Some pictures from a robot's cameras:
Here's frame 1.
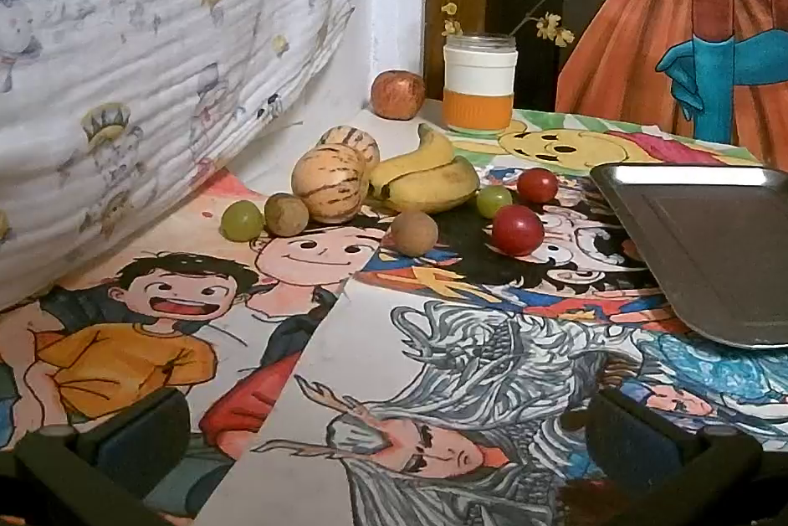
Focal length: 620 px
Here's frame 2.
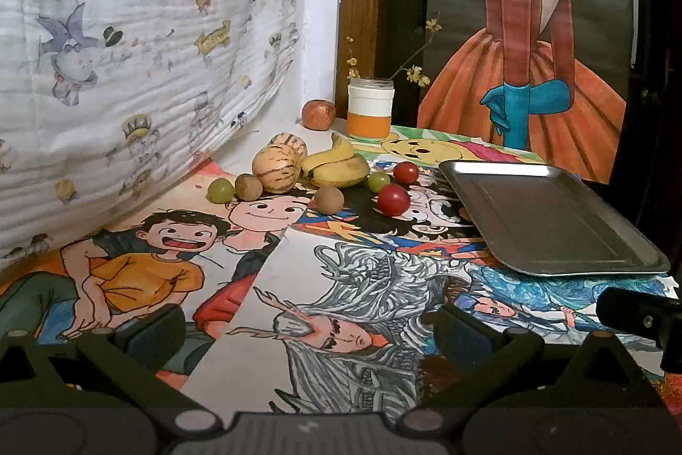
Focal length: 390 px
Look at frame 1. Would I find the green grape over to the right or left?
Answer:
left
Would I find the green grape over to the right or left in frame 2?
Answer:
left
